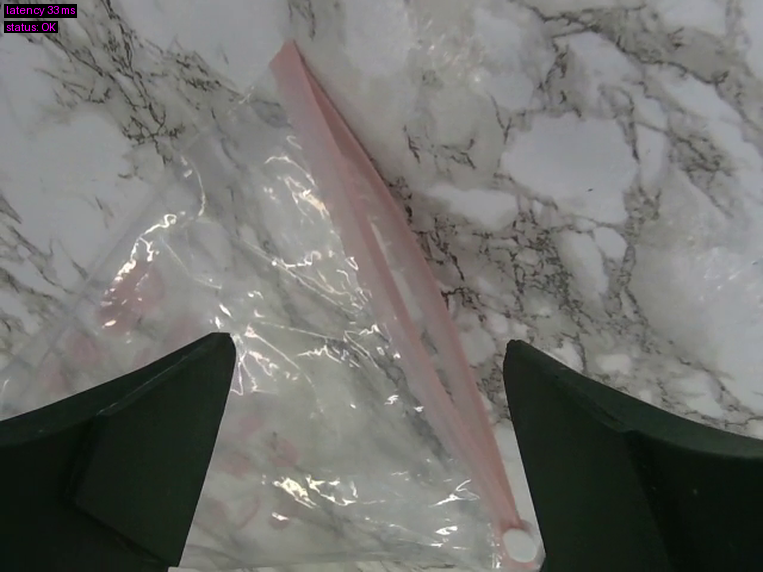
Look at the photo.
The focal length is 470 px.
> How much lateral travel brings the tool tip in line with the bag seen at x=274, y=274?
left by 5.3cm
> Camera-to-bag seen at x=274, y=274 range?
25.4cm
